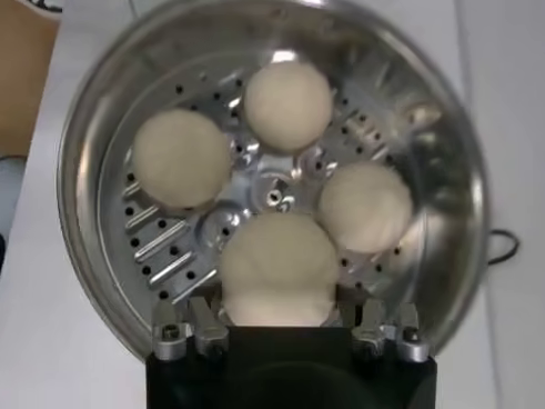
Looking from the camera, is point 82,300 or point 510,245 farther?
point 510,245

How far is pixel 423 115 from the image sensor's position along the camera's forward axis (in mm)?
288

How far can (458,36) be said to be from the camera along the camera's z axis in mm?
600

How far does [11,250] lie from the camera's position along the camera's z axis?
39.0 cm

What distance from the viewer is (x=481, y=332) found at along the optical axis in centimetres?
47.6

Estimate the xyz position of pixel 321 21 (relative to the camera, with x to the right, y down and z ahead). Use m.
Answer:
(0.040, -0.151, 0.302)

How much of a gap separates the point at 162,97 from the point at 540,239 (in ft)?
1.666

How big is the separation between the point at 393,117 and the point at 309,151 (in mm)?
77

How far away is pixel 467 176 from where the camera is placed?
10.34 inches

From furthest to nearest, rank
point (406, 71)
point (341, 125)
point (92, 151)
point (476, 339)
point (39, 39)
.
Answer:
point (39, 39), point (476, 339), point (341, 125), point (406, 71), point (92, 151)

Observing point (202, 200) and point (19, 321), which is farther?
point (19, 321)

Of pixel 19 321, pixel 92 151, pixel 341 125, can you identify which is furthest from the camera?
pixel 19 321

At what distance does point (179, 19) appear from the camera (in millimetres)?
265

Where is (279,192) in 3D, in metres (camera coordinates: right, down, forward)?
(0.005, -0.010, 0.308)

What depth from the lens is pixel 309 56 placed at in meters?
0.331

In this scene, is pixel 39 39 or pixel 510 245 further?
pixel 39 39

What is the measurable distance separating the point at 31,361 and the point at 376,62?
439 mm

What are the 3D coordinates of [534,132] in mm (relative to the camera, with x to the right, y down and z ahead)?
(375, -102, 527)

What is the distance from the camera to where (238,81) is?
13.10 inches

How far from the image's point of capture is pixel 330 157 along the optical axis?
32.0cm

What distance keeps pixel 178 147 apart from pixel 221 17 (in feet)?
0.397

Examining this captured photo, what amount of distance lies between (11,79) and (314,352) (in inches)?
58.25

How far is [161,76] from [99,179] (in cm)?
10.6
